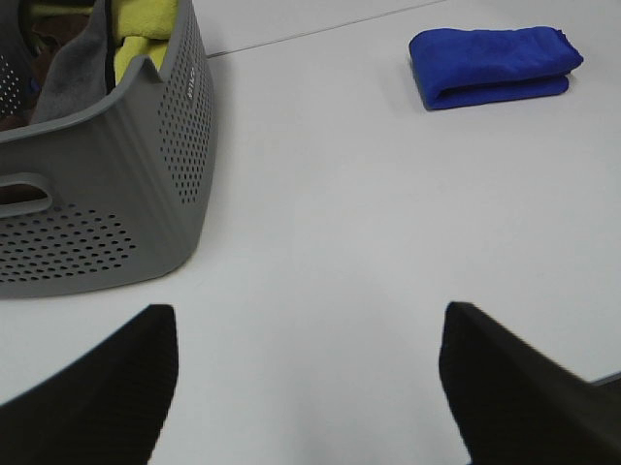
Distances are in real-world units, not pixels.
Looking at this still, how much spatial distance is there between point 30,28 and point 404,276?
20.32 inches

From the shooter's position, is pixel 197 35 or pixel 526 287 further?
pixel 197 35

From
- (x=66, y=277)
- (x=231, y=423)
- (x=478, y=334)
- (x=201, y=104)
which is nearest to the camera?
(x=478, y=334)

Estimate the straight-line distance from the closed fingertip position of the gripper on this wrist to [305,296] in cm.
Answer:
30.4

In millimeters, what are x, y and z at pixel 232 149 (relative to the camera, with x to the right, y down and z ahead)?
(-90, -73, 563)

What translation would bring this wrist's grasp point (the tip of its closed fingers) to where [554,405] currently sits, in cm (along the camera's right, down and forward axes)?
(3.8, -0.2, -4.6)

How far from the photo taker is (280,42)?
713mm

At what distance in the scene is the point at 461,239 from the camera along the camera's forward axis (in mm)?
444

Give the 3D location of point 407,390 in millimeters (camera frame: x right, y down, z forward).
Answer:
(73, 134, 359)

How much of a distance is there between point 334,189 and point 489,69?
0.743 feet

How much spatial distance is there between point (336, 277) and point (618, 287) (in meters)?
0.232

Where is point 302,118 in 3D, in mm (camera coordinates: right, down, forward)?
(-8, -114, 588)

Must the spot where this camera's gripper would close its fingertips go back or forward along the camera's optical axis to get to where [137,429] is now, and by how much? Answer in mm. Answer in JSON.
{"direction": "back", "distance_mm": 25}

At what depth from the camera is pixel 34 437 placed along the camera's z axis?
65 millimetres

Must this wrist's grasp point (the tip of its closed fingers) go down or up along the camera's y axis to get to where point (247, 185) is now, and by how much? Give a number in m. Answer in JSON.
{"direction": "up", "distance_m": 0.060}

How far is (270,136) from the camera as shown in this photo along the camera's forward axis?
0.572m

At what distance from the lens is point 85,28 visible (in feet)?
1.618

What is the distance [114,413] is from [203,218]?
413 mm

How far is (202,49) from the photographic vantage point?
0.581 meters

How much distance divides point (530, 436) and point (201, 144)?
449 millimetres

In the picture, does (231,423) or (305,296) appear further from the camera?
(305,296)

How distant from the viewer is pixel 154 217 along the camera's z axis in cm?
39.1

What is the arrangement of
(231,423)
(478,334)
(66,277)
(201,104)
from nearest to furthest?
(478,334)
(231,423)
(66,277)
(201,104)

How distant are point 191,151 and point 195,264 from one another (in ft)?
0.356

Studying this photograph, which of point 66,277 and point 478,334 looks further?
point 66,277

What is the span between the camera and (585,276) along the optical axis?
406 millimetres

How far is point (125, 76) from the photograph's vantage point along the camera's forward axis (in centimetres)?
32.7
